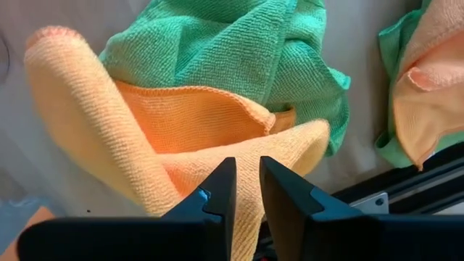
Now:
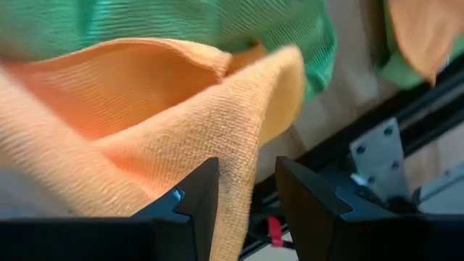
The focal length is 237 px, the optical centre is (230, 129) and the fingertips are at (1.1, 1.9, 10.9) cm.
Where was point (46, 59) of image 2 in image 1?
[146, 87]
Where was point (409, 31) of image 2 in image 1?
[406, 126]
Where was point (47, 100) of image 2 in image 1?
[135, 114]
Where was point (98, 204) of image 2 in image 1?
[161, 204]
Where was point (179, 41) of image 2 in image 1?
[242, 97]
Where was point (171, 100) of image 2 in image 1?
[223, 140]
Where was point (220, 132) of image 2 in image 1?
[254, 167]
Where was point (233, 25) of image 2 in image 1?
[280, 93]
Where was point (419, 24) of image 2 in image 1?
[414, 123]
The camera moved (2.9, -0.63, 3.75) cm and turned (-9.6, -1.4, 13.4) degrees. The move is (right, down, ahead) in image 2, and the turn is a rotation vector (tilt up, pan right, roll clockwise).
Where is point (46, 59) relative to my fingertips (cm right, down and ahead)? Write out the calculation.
Match in image 1: (146, 87)
Lens distortion: small
Without the rotation = (146, 87) rotated by (9.6, 1.4, -13.4) degrees = (137, 66)
Parallax in x = 137 - 46 = 91 px
Pixels from centre = 137 - 230 = -93 px
Depth = (focal length × move right - pixels from centre × move ahead) / parallax = (237 × 2.9 - (-93) × 3.75) / 91 = (687.3 - (-348.75)) / 91 = 1036.05 / 91 = 11.4 cm
Right of the camera ≈ -9.0 cm
Down from the camera ≈ -3.4 cm
From the fingertips = (right, down, depth) - fingertips = (-9.0, -3.4, 11.4) - (1.1, 1.9, 10.9) = (-10.1, -5.3, 0.5) cm
Between the fingers? no
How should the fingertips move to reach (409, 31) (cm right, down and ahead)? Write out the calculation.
Match in image 1: (406, 126)
Lens distortion: small
Without the rotation = (406, 126) rotated by (9.6, 1.4, -13.4) degrees = (410, 42)
Parallax in y = 42 - 31 = 11 px
Pixels from centre = 42 - 129 = -87 px
Depth = (focal length × move down - pixels from centre × move ahead) / parallax = (237 × (-0.63) - (-87) × 3.75) / 11 = (-149.31 - (-326.25)) / 11 = 176.94 / 11 = 16.1 cm
Right of the camera = (x - centre x) × depth / focal length = (409 - 230) × 16.1 / 237 = 12.2 cm
Down from the camera = (y - centre y) × depth / focal length = (31 - 129) × 16.1 / 237 = -6.7 cm
From the fingertips = (right, down, depth) - fingertips = (12.2, -6.7, 16.1) - (1.1, 1.9, 10.9) = (11.1, -8.6, 5.2) cm
Between the fingers? no
